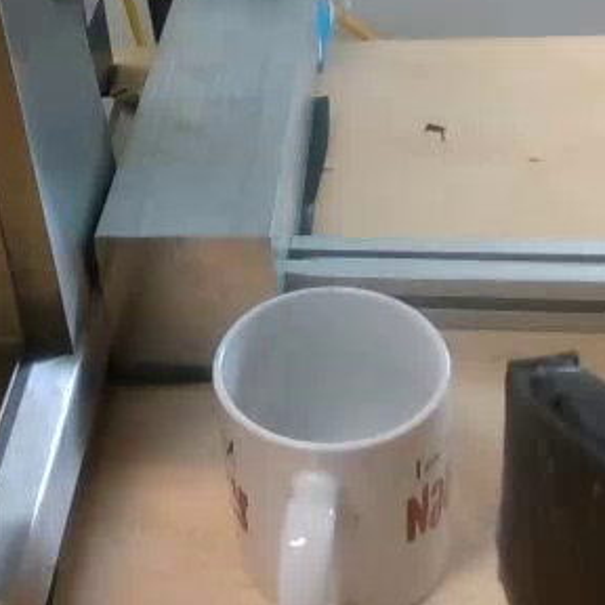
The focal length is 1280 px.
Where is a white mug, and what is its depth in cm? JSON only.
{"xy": [330, 381], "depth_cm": 48.3}
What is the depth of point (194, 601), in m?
0.472
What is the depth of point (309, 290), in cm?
46.7
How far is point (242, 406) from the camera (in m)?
0.456
